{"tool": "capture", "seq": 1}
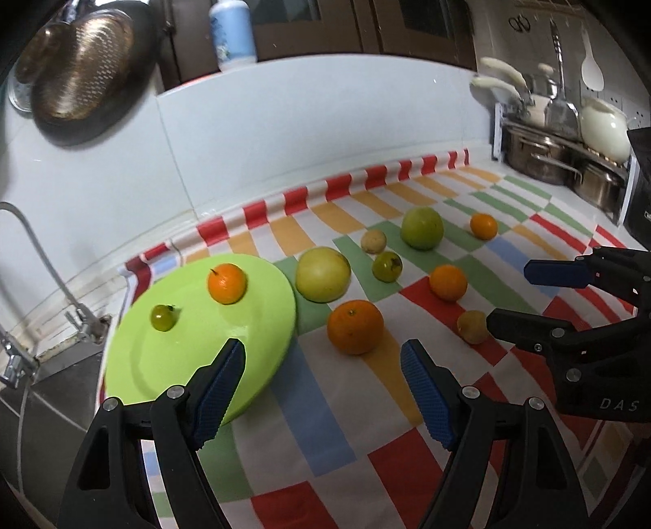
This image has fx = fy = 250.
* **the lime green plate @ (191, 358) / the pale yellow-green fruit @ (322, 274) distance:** 14.3 centimeters
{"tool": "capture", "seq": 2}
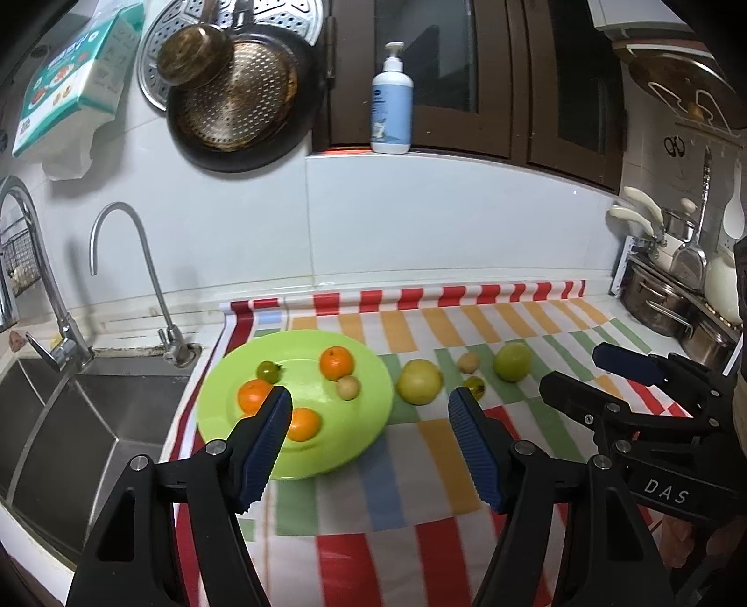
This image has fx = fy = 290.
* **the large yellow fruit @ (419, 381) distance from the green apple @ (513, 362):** 12.7 centimeters
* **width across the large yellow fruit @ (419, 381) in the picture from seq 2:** 4.8 centimeters
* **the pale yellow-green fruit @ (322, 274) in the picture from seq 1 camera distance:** 20.9 centimeters
